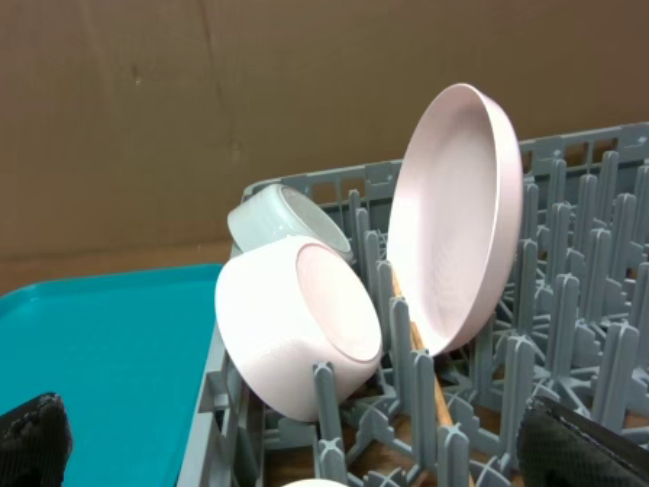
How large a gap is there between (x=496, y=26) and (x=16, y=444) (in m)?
0.578

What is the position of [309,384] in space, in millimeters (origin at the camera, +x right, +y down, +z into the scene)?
(-9, 77, 256)

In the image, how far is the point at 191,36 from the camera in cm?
54.0

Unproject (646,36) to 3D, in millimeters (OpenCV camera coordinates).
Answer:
(343, -220, 525)

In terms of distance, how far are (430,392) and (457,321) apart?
5.6 centimetres

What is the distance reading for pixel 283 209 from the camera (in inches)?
14.58

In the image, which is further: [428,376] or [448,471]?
[428,376]

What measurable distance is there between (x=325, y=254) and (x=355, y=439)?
0.126m

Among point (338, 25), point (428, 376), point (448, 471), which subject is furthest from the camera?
point (338, 25)

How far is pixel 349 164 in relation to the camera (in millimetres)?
599

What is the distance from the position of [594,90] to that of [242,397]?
517 millimetres

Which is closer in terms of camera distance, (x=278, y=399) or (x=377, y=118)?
(x=278, y=399)

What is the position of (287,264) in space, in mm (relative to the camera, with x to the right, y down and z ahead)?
(-22, 12, 272)

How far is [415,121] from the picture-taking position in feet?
1.879

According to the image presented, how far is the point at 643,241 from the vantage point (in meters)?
0.475

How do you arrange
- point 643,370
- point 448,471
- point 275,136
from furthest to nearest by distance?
point 275,136 > point 643,370 > point 448,471

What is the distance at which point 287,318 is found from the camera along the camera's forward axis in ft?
0.828

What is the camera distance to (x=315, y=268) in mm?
289

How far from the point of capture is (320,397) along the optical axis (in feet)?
0.839

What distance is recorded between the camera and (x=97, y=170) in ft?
2.030

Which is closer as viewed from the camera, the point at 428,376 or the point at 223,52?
the point at 428,376

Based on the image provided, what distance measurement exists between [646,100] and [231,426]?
573mm

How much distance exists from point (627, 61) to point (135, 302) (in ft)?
1.992
